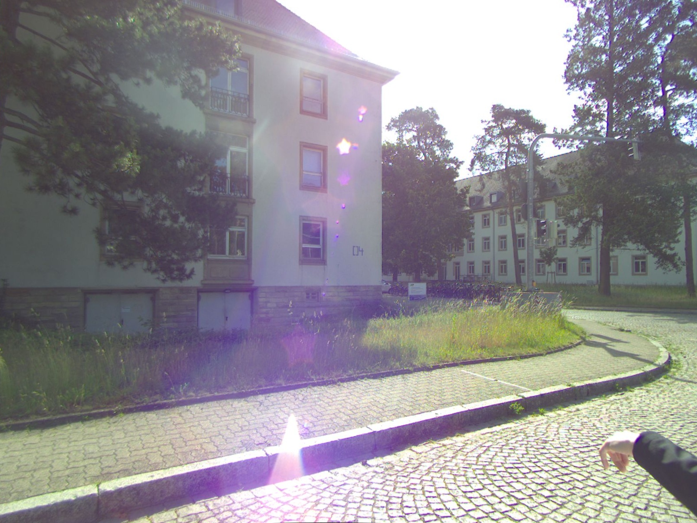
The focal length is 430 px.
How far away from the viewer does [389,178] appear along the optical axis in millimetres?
36218

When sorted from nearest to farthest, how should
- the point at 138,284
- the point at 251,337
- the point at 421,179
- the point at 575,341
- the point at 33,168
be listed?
the point at 33,168
the point at 251,337
the point at 575,341
the point at 138,284
the point at 421,179

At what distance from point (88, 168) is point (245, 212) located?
11.5 m

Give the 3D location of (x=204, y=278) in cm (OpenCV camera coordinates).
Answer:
(-610, 69, 1786)

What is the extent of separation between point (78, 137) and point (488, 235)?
6427 cm

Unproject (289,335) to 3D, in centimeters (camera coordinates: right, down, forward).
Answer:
(-121, 145, 871)

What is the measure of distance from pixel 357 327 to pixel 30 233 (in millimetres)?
12713

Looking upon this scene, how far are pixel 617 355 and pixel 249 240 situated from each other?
47.9 feet

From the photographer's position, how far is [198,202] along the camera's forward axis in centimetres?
1255

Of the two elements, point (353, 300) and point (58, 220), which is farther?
point (353, 300)

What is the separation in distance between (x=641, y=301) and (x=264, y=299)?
19.9 meters

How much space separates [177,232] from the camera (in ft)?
33.1

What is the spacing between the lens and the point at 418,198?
110ft

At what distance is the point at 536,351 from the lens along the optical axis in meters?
8.30

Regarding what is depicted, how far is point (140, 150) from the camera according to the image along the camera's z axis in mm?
8737

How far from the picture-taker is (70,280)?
1524cm

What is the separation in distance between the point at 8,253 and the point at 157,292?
16.4 ft

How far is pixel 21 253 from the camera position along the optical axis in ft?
47.5

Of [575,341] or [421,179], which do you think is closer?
[575,341]

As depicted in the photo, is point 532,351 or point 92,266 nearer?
point 532,351

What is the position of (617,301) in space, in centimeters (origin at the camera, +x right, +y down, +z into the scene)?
(1468, 211, 2413)

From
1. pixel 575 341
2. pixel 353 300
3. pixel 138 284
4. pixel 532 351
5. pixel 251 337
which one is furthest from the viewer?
pixel 353 300

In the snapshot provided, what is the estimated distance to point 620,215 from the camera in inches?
991
